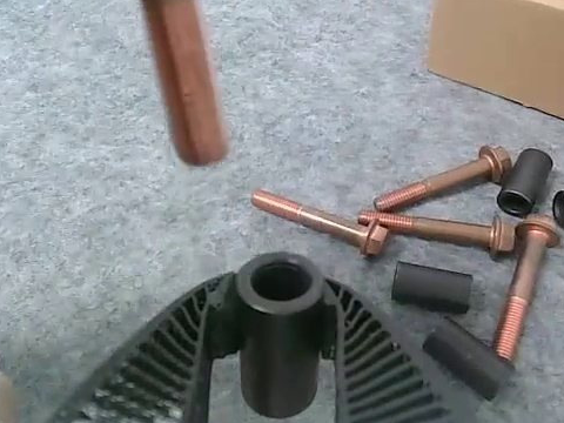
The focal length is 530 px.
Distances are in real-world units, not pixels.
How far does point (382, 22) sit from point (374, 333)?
30.5 cm

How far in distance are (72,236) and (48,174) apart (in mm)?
49

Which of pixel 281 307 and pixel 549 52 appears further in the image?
pixel 549 52

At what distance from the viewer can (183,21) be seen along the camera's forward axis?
0.095 metres

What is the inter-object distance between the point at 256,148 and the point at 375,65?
4.01 inches

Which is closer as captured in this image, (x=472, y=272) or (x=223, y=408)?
(x=223, y=408)

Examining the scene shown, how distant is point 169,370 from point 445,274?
6.57 inches

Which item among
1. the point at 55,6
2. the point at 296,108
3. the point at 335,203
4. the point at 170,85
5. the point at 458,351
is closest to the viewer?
the point at 170,85

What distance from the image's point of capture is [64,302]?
25.6 cm

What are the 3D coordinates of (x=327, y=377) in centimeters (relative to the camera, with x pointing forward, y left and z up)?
(22.8, -1.9, -7.1)

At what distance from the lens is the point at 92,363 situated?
23.9 centimetres

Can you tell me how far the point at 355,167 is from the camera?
29.3 cm

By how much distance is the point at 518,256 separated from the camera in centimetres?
24.5

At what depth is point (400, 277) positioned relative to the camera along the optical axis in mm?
236

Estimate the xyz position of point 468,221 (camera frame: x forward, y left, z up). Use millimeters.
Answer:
(268, -95, -5)

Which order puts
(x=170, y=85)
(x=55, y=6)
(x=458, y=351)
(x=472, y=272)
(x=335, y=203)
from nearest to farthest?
(x=170, y=85), (x=458, y=351), (x=472, y=272), (x=335, y=203), (x=55, y=6)

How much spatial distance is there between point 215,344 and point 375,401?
0.041 metres

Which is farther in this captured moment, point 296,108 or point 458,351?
point 296,108

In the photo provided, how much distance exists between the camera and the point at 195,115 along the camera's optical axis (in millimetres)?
105

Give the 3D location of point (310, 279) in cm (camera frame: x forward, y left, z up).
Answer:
(12.3, -0.7, -1.6)

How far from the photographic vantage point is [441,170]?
0.288 metres

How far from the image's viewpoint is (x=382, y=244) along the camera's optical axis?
0.825 ft

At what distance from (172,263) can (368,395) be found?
0.188m
